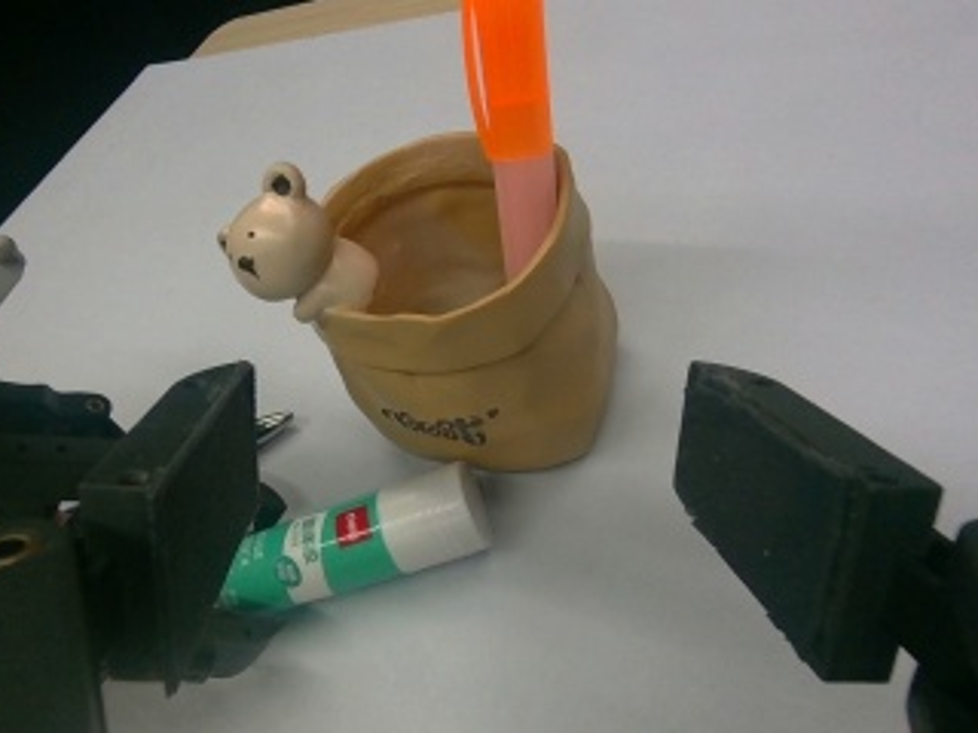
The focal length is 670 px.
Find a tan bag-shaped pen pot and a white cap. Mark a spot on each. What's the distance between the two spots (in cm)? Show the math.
Tan bag-shaped pen pot: at (475, 355), depth ≈ 15.3 cm
White cap: at (435, 523), depth ≈ 17.8 cm
Difference in the image plane ≈ 4.5 cm
Depth difference = 17.8 - 15.3 = 2.5 cm
Total distance = √(difference in the image plane² + depth difference²) = √(4.5² + 2.5²) = 5.1 cm
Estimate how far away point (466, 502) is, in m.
0.177
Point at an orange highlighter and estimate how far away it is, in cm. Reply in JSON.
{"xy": [505, 62], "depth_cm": 12.9}
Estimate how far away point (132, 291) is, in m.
0.362
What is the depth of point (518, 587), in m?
0.182
